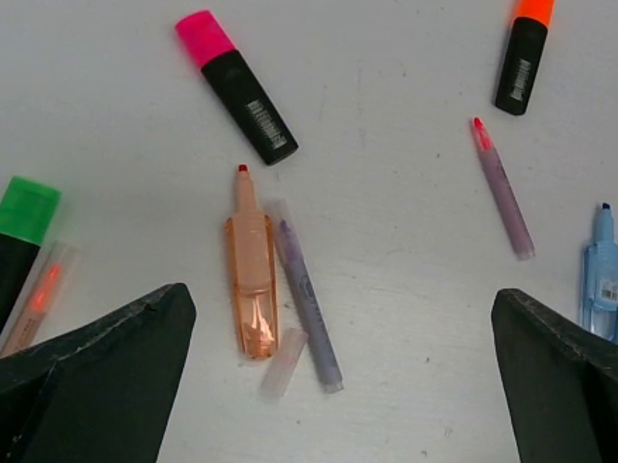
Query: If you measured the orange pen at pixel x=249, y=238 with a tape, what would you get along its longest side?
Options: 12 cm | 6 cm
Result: 12 cm
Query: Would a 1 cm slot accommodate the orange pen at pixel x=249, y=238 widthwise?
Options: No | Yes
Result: No
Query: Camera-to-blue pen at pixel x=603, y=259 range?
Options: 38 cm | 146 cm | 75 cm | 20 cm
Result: 38 cm
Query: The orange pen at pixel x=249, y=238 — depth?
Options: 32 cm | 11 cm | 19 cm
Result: 32 cm
